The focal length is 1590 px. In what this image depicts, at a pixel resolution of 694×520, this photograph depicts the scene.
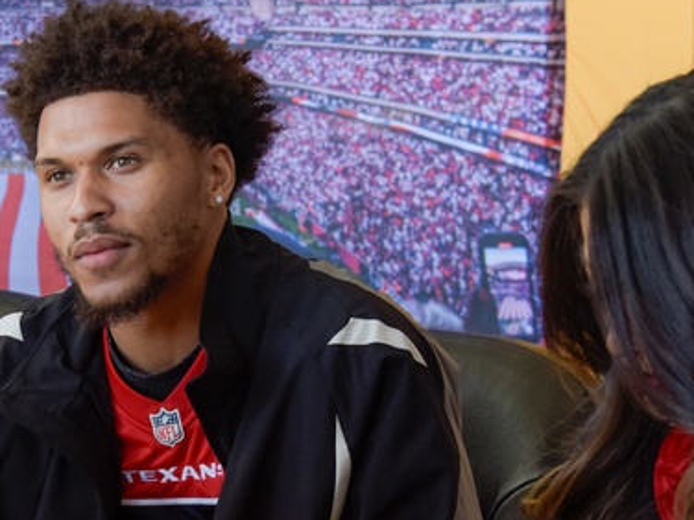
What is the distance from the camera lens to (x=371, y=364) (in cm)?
214

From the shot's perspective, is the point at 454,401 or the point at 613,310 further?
the point at 454,401

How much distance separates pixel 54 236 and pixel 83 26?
34 cm

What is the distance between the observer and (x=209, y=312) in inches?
87.2

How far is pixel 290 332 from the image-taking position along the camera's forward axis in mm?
2202

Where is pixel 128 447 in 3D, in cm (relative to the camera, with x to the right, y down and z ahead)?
(-31, 27, 225)

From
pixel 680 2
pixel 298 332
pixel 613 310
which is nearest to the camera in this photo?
pixel 613 310

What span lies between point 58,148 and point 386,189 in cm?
231

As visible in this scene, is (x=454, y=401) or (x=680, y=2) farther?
(x=680, y=2)

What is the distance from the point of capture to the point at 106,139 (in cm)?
235

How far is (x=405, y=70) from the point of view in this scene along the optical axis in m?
4.58

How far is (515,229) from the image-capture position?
14.9ft

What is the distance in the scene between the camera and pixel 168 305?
230 cm

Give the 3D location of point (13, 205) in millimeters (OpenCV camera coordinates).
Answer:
(-993, -166, 4680)

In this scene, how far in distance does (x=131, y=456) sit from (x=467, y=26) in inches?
97.8

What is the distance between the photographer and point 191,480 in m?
2.21

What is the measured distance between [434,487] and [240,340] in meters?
0.34

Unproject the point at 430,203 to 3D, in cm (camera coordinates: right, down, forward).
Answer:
(23, -16, 460)

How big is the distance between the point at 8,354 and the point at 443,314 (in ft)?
7.96

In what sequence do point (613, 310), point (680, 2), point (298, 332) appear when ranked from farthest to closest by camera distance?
point (680, 2)
point (298, 332)
point (613, 310)

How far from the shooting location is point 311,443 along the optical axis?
6.98ft

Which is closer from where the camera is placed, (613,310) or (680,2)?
(613,310)

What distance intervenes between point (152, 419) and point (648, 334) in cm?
96
